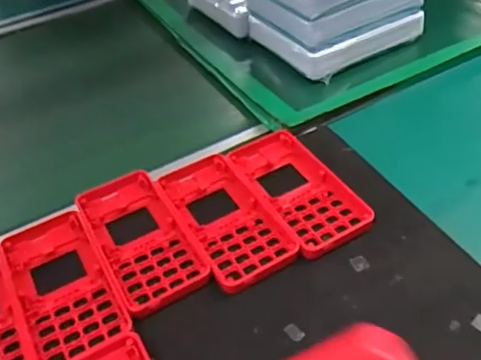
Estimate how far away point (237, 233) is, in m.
0.388
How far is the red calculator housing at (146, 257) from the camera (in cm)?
38.5
